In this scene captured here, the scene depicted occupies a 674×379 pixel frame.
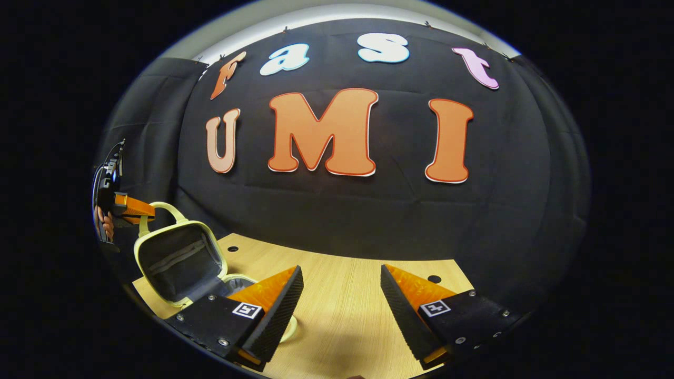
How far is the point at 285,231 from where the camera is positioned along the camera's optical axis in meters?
0.650

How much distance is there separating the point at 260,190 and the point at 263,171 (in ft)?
0.287

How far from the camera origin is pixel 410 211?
0.515 meters

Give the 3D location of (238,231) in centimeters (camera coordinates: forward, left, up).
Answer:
(71.7, 50.2, -20.9)

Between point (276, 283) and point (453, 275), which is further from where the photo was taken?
point (453, 275)

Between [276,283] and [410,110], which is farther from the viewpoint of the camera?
[410,110]

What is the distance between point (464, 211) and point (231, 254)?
0.927m

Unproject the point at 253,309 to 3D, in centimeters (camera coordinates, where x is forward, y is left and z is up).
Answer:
(6.4, 4.9, -7.3)

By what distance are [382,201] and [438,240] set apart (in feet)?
0.943

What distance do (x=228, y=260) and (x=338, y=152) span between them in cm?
63.5

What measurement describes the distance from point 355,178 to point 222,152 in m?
0.585

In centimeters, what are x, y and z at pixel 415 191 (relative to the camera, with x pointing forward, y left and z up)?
(49.0, -23.2, 1.0)

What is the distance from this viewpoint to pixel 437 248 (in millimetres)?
545

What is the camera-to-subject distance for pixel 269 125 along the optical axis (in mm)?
520

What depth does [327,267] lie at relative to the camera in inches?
22.80

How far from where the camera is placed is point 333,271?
1.830ft

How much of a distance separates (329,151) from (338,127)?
0.287 feet

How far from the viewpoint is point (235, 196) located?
64.5 cm

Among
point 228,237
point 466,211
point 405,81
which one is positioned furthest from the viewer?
point 228,237

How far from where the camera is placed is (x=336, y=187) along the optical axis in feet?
1.771

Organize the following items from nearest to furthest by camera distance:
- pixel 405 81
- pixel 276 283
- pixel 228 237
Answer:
pixel 276 283 < pixel 405 81 < pixel 228 237

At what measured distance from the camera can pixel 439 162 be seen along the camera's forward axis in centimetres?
44.3

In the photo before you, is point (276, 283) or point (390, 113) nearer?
point (276, 283)
